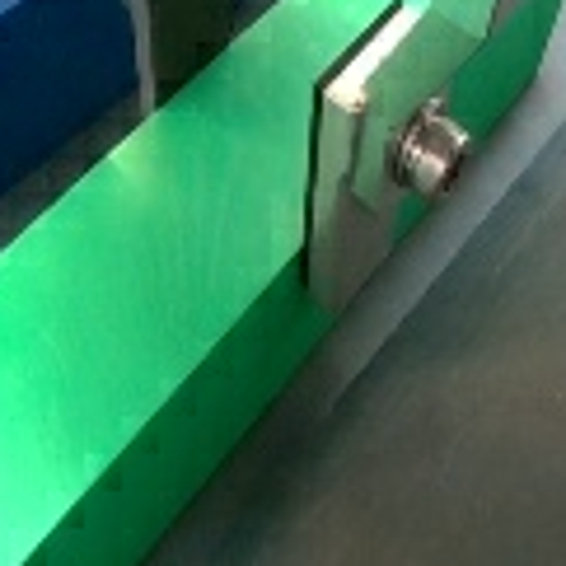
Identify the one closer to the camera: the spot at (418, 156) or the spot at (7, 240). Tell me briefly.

Going with the spot at (418, 156).

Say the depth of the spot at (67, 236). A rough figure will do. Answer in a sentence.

I'd estimate 14 centimetres.

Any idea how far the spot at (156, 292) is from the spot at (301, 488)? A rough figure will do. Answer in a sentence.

I get 4 centimetres.

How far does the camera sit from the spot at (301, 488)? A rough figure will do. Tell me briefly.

Maybe 13 centimetres.

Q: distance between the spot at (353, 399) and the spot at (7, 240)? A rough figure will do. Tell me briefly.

Around 9 centimetres.

